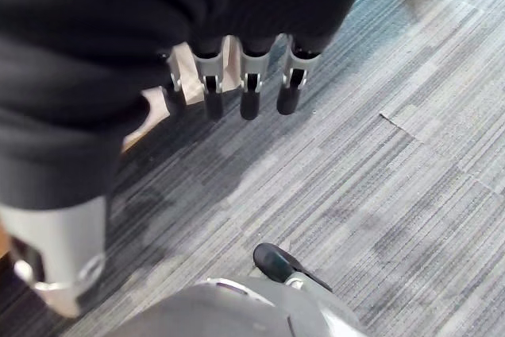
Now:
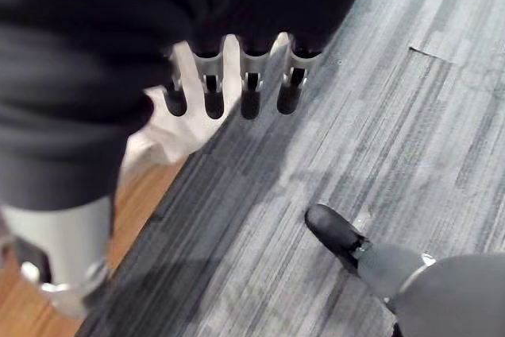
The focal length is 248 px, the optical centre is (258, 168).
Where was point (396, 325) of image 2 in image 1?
hidden
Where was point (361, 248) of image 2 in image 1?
hidden
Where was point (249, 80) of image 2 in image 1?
on the gripper
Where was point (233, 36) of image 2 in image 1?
on the gripper
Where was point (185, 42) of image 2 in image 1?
on the gripper
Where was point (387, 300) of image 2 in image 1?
hidden
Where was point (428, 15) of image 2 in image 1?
on the gripper
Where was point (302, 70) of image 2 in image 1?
on the gripper
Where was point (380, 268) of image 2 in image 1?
hidden
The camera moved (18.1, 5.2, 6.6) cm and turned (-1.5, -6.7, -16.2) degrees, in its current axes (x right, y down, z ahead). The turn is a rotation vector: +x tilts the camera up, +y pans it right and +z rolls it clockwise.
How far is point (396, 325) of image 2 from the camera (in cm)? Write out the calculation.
Same point in image 1: hidden, so can't triangulate
Depth by eye: about 53.9 cm
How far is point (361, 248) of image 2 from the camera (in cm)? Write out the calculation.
Same point in image 1: hidden, so can't triangulate
Depth by eye: about 56.9 cm
